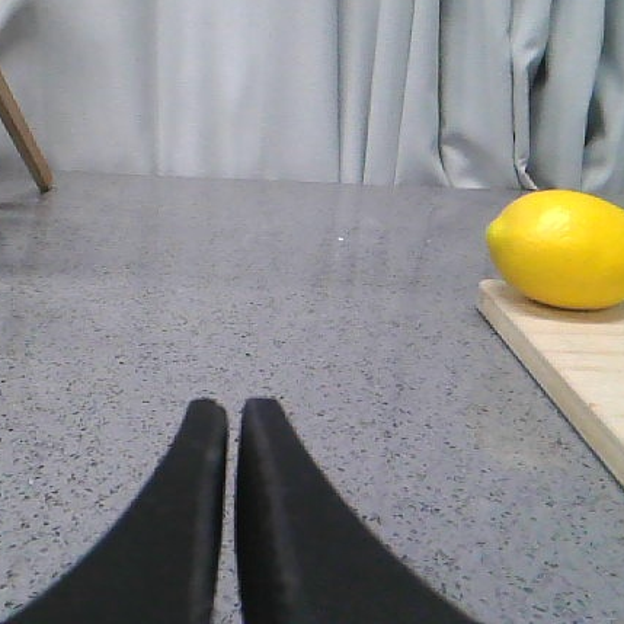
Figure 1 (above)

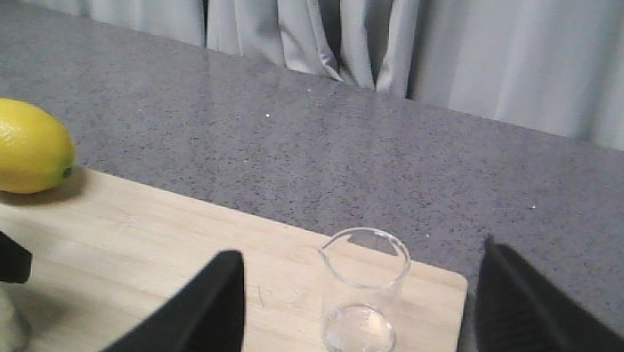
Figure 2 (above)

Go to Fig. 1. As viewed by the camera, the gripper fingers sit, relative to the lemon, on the left.
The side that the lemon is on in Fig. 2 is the left.
